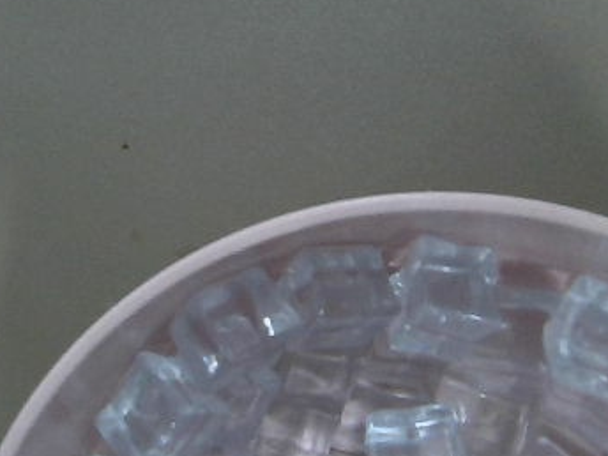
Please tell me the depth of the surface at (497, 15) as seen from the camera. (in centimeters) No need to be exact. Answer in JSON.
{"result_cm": 25}
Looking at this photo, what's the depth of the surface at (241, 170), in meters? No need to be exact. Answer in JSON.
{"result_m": 0.26}
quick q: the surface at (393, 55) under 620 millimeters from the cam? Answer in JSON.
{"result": true}
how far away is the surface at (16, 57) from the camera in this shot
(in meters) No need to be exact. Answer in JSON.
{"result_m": 0.25}
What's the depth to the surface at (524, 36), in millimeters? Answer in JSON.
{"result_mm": 254}
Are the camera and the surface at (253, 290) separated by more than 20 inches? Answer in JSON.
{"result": false}
